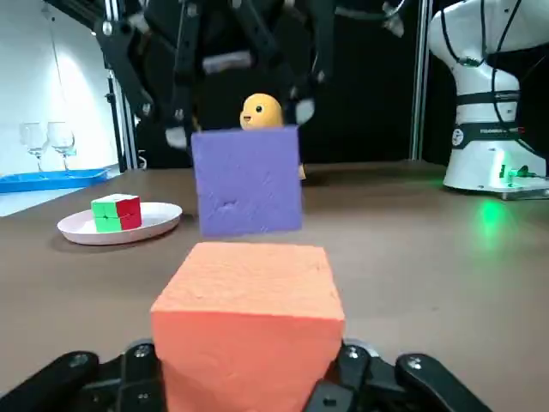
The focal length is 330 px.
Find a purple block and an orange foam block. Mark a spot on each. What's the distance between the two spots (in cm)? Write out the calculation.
Purple block: pixel (249, 184), depth ≈ 18.2 cm
Orange foam block: pixel (249, 318), depth ≈ 10.1 cm
Gap across the image ≈ 4.7 cm
Depth gap = 18.2 − 10.1 = 8.1 cm
Distance = √(gap across the image² + depth gap²) = √(4.7² + 8.1²) = 9.4 cm
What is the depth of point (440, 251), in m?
0.41
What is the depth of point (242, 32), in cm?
24.3
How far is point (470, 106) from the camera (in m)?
0.69
